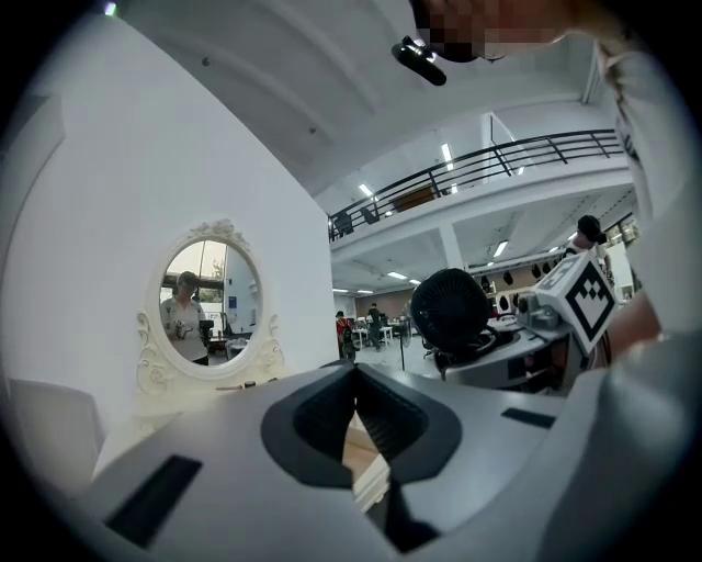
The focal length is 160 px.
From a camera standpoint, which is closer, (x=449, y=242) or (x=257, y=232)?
(x=257, y=232)

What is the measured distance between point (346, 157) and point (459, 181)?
2804 mm

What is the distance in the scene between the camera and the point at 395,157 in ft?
11.957

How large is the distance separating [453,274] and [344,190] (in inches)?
209.80

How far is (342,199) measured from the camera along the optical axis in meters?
5.001

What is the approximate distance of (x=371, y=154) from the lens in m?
3.590

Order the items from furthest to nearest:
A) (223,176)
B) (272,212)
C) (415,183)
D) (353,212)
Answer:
1. (353,212)
2. (415,183)
3. (272,212)
4. (223,176)

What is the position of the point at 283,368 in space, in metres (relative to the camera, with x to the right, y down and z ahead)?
(-0.343, 0.446, 0.754)

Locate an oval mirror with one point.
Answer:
(207, 302)

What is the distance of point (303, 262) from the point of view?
103.8 cm

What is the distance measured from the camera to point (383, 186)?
4.551 meters

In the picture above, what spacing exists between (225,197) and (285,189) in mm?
470

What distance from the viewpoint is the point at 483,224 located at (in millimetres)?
2268

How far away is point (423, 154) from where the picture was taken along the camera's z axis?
137.28 inches

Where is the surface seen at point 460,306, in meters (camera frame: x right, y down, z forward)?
(0.102, 0.024, 0.138)

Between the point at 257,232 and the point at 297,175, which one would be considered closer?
the point at 257,232

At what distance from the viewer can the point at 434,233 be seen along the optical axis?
255.5 cm

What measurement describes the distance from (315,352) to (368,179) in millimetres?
4803
